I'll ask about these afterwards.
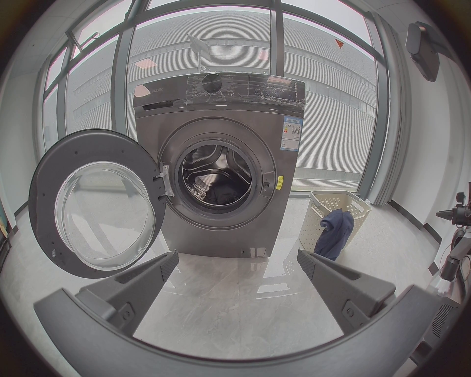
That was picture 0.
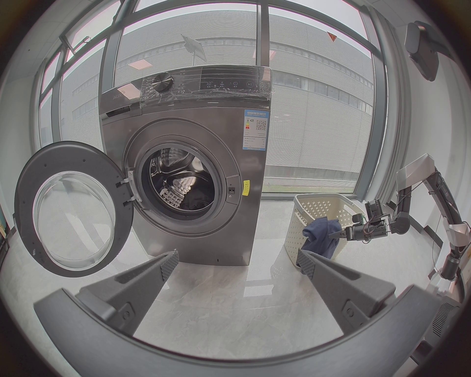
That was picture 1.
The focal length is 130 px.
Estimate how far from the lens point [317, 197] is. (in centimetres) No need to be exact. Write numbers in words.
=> sixty-seven centimetres
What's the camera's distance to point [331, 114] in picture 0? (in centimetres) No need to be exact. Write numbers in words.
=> one hundred centimetres
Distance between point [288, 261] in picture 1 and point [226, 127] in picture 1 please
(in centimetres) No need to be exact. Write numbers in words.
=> seventy-six centimetres
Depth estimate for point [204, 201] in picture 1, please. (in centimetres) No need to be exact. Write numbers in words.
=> fifty-four centimetres
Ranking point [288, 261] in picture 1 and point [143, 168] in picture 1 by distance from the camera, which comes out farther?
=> point [288, 261] in picture 1
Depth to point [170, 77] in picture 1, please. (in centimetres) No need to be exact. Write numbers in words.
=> twenty-five centimetres
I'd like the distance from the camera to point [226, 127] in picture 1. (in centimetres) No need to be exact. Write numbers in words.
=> thirty-three centimetres
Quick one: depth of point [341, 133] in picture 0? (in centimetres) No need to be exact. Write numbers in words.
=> one hundred eight centimetres
